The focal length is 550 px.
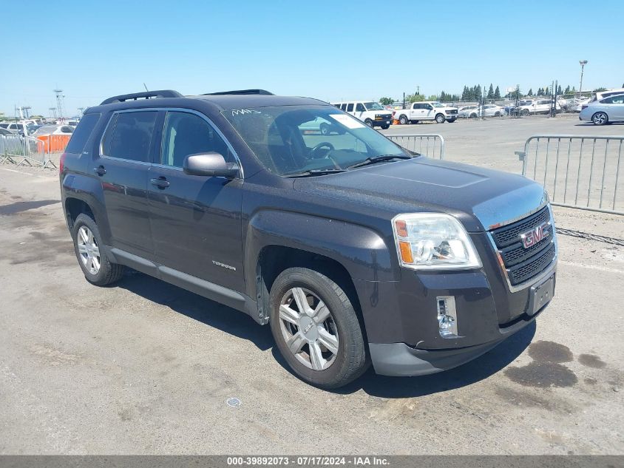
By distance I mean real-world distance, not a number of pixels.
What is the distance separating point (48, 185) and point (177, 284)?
1209cm

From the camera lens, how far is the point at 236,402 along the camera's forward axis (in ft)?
12.0

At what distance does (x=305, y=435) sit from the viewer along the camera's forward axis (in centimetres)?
325

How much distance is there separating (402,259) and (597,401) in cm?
162

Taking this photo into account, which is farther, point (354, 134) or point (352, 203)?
point (354, 134)

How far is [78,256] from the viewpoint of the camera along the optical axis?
20.6 feet

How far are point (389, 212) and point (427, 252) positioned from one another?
0.32 meters

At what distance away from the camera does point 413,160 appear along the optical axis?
4.61 metres

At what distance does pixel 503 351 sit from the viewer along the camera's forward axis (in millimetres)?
4220

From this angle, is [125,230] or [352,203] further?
[125,230]

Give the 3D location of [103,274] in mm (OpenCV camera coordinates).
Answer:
(-2247, 439, 5916)

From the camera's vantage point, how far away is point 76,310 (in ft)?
18.0

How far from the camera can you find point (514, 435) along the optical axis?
3.16 metres

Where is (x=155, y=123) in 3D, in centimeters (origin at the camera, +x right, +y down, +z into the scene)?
(-141, -100, 495)

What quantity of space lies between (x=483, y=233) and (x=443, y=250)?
0.87 ft

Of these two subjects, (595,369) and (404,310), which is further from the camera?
(595,369)

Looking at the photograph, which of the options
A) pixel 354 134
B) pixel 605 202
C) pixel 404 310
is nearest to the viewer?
pixel 404 310

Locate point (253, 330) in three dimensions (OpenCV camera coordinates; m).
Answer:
(-0.51, 0.85, 4.84)

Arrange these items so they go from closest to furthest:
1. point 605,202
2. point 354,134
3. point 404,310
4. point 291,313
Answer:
point 404,310 < point 291,313 < point 354,134 < point 605,202

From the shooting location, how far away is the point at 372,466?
117 inches

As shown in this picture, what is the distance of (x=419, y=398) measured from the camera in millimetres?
3618

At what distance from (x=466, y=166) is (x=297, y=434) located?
253 cm

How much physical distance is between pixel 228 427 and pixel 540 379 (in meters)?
2.14
